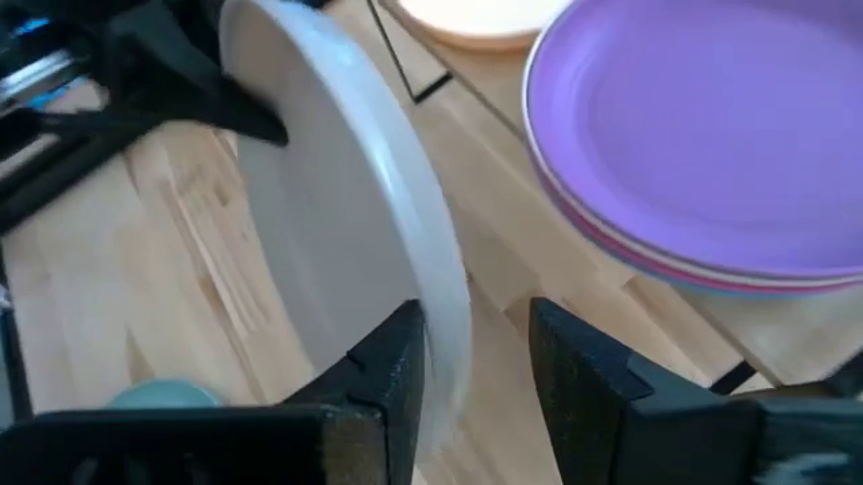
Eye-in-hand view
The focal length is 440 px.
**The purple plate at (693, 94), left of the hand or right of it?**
Right.

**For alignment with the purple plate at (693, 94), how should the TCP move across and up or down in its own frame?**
12.0 centimetres right, then 4.9 centimetres up.

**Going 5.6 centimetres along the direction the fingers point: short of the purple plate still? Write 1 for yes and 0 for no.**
1

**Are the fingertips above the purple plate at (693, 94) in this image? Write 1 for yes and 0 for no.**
0.

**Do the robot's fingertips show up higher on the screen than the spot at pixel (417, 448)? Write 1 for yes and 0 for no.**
1.

